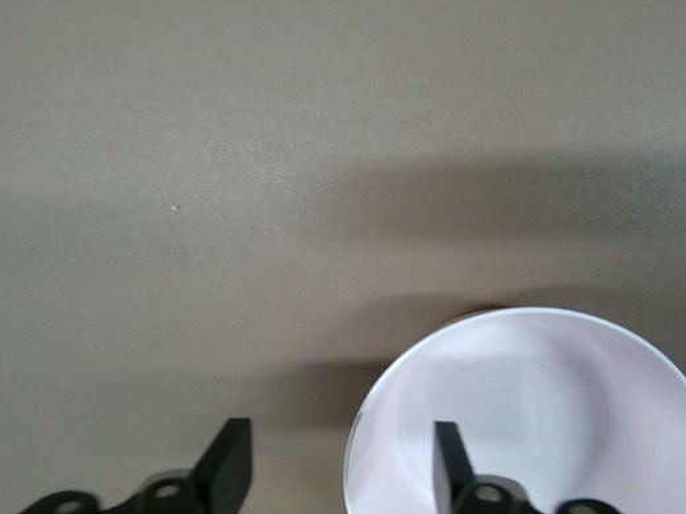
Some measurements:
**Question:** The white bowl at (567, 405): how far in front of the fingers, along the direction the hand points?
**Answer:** About 32 mm

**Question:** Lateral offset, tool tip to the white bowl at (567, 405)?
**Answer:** Right by 85 mm

